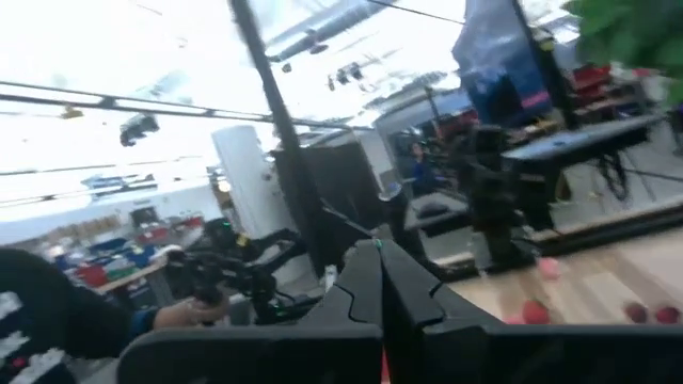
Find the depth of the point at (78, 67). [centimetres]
332.7 cm
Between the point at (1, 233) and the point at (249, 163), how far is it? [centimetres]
248.7 cm
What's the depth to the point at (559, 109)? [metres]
0.915 m
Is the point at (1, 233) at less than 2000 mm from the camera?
No
